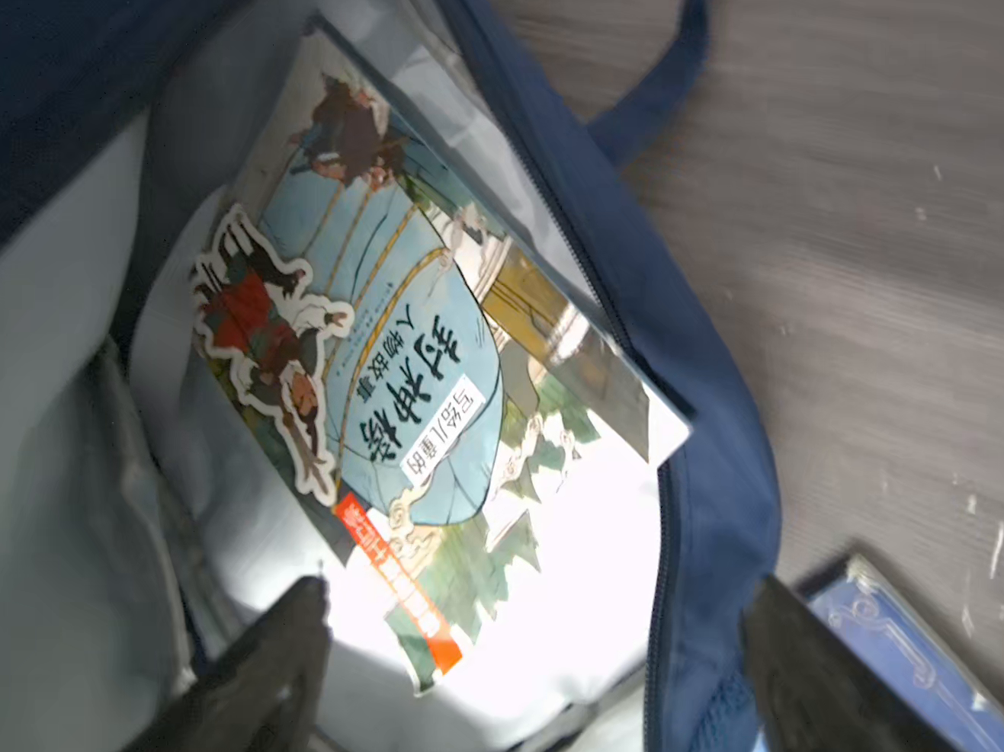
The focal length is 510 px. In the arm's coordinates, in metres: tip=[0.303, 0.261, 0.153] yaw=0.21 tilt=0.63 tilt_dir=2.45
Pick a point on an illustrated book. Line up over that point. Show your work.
Illustrated book: at (410, 351)
Where the gripper would land: (643, 473)
Offset right in the picture ≈ -0.091 m
Offset up in the picture ≈ 0.035 m
Picture right, in the arm's axes = (cos(yaw), sin(yaw)) = (cos(0.21), sin(0.21)) = (0.978, 0.208)
Picture up, in the arm's axes = (-sin(yaw), cos(yaw)) = (-0.208, 0.978)
Move = offset right * picture right + offset up * picture up = -0.091 * (0.978, 0.208) + 0.035 * (-0.208, 0.978) = (-0.096, 0.015) m
New position = tip + move = (0.303, 0.261) + (-0.096, 0.015) = (0.207, 0.276) m
Distance to move = sqrt((-0.096)^2 + 0.015^2) = 0.097 m
Lined up to begin with (within 0.02 m)? 0.097 >= 0.02, so no
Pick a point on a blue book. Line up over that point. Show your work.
Blue book: at (893, 654)
Where the gripper would land: (643, 473)
Offset right in the picture ≈ 0.079 m
Offset up in the picture ≈ -0.070 m
Picture right, in the arm's axes = (cos(yaw), sin(yaw)) = (cos(0.21), sin(0.21)) = (0.978, 0.208)
Picture up, in the arm's axes = (-sin(yaw), cos(yaw)) = (-0.208, 0.978)
Move = offset right * picture right + offset up * picture up = 0.079 * (0.978, 0.208) + (-0.070) * (-0.208, 0.978) = (0.092, -0.052) m
New position = tip + move = (0.303, 0.261) + (0.092, -0.052) = (0.395, 0.209) m
Distance to move = sqrt(0.092^2 + (-0.052)^2) = 0.106 m
Lined up to begin with (within 0.02 m)? 0.106 >= 0.02, so no
